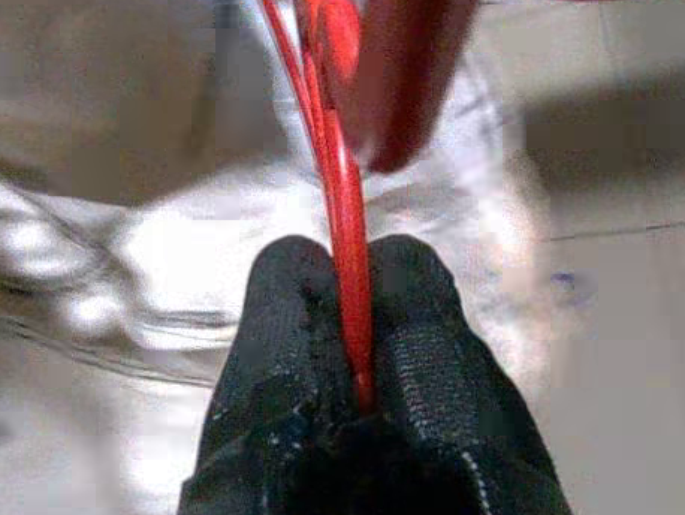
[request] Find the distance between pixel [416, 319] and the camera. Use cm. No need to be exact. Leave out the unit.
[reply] 7
